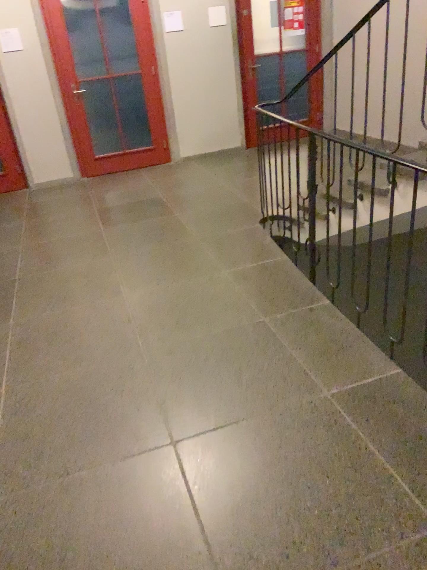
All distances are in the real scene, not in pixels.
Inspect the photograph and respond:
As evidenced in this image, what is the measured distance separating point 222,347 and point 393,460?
995mm

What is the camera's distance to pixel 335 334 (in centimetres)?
241

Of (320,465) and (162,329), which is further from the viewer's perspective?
(162,329)

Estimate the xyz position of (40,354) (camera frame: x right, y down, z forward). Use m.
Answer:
(-0.93, 0.41, 2.55)

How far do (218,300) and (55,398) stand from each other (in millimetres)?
1086

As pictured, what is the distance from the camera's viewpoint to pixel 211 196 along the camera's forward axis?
15.6 ft

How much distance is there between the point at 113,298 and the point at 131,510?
157 centimetres

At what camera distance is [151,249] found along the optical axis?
3.66 m

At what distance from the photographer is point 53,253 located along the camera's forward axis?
149 inches

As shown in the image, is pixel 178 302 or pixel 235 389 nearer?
pixel 235 389

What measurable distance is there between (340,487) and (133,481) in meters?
0.74

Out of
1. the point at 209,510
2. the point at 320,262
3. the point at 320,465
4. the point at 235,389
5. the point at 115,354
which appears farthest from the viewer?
the point at 320,262

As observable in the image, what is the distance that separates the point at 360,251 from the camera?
7.62 feet

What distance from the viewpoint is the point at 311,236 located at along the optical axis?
9.01 ft

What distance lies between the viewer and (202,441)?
1.87 meters

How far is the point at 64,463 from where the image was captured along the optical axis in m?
1.84

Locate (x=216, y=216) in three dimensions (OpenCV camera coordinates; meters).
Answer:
(0.03, -0.56, 4.22)

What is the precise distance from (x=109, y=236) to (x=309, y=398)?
2539 millimetres

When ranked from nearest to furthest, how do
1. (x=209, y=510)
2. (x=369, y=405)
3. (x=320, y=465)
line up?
(x=209, y=510) → (x=320, y=465) → (x=369, y=405)

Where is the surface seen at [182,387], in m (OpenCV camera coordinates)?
(-0.14, 0.50, 2.18)

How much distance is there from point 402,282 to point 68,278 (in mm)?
2240

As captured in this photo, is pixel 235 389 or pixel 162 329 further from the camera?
pixel 162 329

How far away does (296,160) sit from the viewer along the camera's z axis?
3.03 meters
